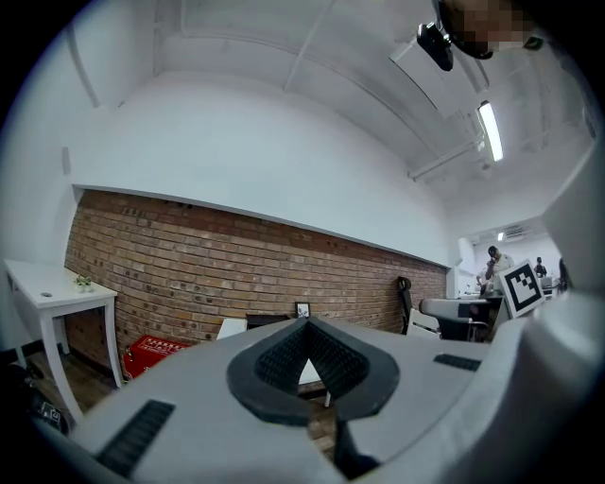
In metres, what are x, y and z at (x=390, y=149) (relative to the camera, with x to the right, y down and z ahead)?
(1.408, -1.500, 1.844)

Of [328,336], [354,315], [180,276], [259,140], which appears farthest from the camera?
[354,315]

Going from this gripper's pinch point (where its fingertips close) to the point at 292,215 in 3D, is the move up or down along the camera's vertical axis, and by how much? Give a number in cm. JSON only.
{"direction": "up", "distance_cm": 23.9}

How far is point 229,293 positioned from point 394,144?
2.808m

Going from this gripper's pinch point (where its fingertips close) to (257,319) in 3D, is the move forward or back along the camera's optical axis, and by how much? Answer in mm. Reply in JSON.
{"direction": "forward", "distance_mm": 573}

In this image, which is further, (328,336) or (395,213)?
(395,213)

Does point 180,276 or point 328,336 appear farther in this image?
point 180,276

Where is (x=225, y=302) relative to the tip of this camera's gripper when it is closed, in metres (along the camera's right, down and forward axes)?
(-0.497, 0.326, 0.682)

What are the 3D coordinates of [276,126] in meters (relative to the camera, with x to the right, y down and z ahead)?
(-0.237, -1.030, 1.040)

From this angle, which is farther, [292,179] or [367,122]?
[367,122]

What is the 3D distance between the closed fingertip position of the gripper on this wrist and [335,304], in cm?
110.9

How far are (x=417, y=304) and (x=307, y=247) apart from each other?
185.0 centimetres

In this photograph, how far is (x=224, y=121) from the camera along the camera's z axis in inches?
33.63

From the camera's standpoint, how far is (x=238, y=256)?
886 millimetres

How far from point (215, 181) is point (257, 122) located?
0.691 m

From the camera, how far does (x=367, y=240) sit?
1.186m

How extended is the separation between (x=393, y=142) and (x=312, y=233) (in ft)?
6.761

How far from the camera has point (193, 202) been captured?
734 millimetres

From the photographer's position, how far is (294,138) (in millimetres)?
1090

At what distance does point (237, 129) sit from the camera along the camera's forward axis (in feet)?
2.922

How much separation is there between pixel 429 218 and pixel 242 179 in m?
2.817

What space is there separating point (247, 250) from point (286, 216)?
0.350m

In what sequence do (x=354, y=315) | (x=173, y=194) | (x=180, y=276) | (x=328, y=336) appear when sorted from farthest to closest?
(x=354, y=315) > (x=180, y=276) > (x=173, y=194) > (x=328, y=336)

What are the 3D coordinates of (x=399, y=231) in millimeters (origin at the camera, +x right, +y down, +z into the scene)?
(1094, -133, 1445)

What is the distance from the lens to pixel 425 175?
2.116m

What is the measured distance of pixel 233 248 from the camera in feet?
2.891

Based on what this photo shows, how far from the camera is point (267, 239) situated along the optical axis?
3.227 ft
